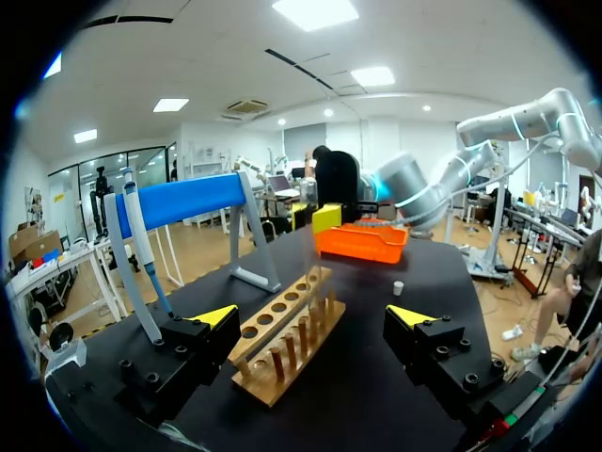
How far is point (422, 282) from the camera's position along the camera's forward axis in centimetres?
44.0

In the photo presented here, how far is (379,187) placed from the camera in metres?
0.42

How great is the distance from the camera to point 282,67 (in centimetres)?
205.5

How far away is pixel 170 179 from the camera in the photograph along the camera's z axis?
4431mm

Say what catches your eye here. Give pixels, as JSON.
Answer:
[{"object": "rack", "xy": [282, 348]}]

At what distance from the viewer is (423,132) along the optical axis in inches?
157.04

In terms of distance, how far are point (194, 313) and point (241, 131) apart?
5.66 m

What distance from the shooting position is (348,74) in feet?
7.67

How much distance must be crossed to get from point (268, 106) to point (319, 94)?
48.14 inches

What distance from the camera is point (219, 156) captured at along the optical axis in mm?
4391

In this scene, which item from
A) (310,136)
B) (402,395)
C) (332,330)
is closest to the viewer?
(402,395)

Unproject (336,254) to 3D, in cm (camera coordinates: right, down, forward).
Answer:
(7.9, 5.9, 62.5)

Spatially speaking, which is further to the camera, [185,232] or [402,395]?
[185,232]

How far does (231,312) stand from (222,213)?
367.9cm

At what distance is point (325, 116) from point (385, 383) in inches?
215.79

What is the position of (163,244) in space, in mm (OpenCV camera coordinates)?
(-2769, 157, 3000)

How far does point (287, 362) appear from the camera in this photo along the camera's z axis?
24.1 cm

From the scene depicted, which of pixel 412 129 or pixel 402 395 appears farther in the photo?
pixel 412 129
